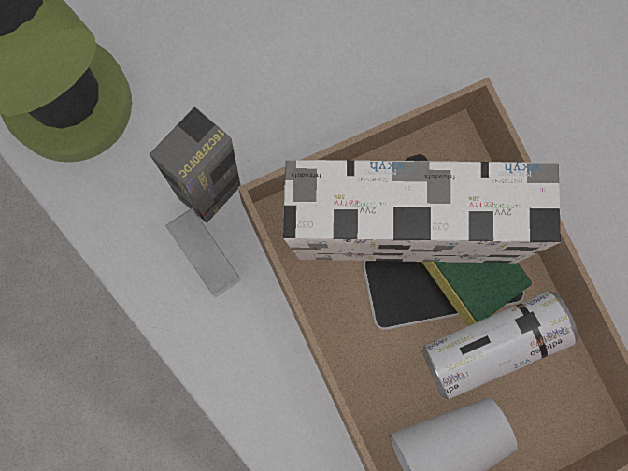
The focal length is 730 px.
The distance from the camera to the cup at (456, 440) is 0.641 m.
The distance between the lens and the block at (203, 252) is 0.679 m.
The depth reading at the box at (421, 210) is 0.537 m.
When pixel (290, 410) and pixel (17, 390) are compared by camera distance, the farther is pixel (17, 390).
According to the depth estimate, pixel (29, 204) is 1.623 m from the camera.
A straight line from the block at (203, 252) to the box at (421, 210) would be 0.234 m long.
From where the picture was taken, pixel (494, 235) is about 0.531 m away.
